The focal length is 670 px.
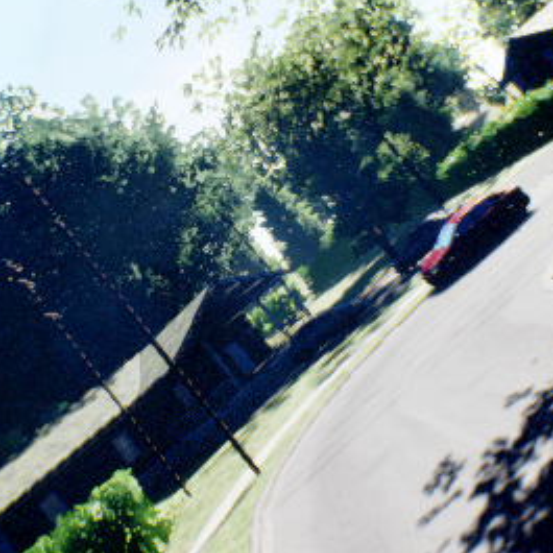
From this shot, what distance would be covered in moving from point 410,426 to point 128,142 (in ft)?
173

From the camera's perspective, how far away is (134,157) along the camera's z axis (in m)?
60.3

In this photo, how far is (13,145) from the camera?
2147 inches

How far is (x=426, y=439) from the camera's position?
13.3 metres

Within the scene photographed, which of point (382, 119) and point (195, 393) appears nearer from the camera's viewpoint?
point (195, 393)

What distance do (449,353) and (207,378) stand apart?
26650 mm

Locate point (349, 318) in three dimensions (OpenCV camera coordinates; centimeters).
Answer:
(348, 193, 3494)

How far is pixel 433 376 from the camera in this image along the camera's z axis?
1660cm

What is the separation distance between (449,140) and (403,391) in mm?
63977

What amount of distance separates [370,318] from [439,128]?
50101mm

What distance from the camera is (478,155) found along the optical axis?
55.3 m

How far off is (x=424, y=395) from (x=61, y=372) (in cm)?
3818

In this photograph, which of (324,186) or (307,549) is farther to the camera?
(324,186)

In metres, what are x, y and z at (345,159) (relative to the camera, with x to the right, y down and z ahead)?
(6.21, -11.34, 63.64)

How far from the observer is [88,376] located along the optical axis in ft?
161

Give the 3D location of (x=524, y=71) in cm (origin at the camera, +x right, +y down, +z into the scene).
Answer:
(1762, -1499, 4925)

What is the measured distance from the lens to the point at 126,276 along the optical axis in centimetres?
5102

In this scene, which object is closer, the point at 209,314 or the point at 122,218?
the point at 209,314

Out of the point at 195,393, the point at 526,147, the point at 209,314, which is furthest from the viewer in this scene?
the point at 526,147

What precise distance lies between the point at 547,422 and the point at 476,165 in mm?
50185

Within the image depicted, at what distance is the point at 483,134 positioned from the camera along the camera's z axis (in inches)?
2084

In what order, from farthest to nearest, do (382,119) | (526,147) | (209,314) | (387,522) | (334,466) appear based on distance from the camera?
(382,119)
(526,147)
(209,314)
(334,466)
(387,522)

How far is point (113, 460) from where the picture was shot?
36554 mm
